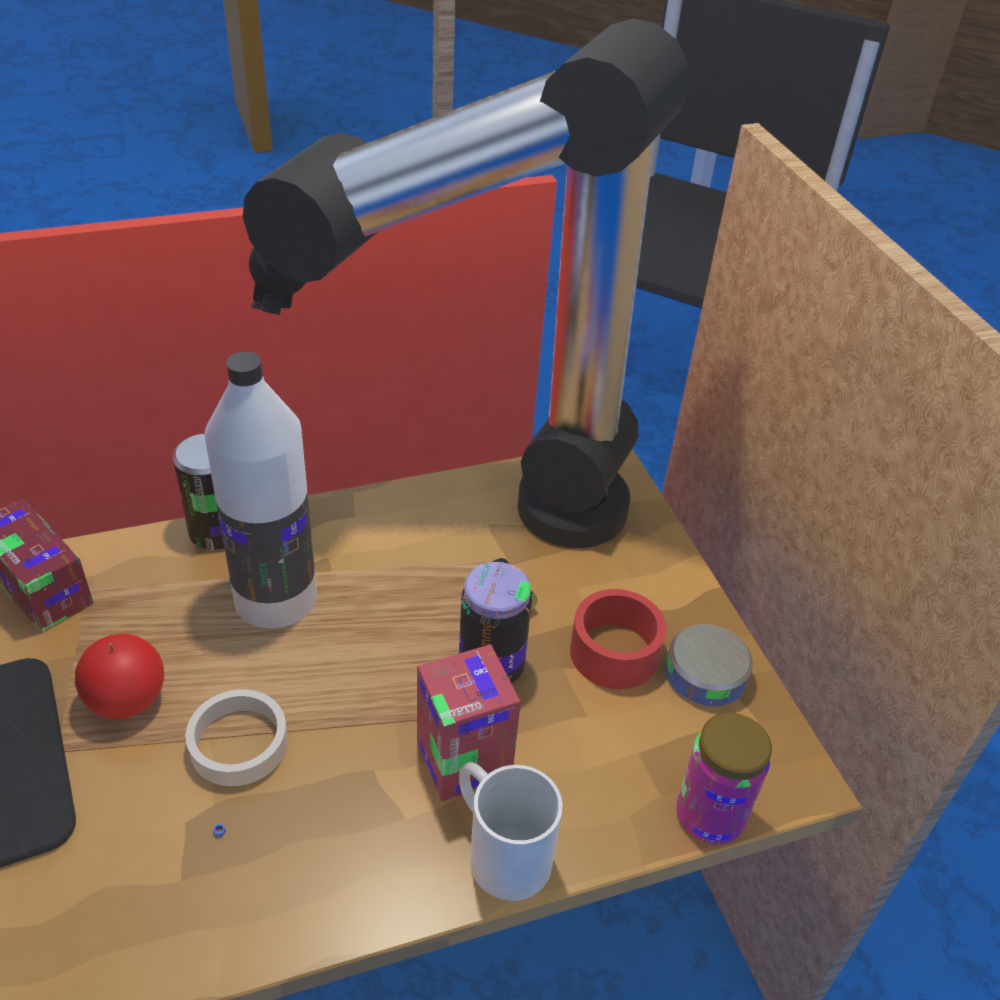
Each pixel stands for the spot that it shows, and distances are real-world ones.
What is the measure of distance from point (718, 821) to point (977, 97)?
3326mm

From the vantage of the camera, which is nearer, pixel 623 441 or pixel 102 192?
pixel 623 441

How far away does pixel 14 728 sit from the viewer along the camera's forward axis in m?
1.00

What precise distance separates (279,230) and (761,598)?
70.3 centimetres

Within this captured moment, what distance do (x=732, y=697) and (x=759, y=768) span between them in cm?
18.3

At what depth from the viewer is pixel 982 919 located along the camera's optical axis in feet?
5.16

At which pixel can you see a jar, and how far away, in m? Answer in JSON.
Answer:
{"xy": [723, 778], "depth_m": 0.892}

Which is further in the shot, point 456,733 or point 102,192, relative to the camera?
point 102,192

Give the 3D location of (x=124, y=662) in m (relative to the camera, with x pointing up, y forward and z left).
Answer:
(-0.151, 0.982, 0.348)

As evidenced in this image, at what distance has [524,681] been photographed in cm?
108.2

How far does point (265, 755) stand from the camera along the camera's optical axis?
3.193ft

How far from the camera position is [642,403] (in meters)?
2.44

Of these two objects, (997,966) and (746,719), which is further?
(997,966)

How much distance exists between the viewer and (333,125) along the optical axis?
3.43 m

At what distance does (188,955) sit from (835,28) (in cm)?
184.5

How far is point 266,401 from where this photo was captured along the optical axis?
0.95m

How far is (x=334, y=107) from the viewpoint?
3.53 metres

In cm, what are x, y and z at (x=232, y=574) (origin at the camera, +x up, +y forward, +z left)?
(-7.6, 107.8, 27.2)
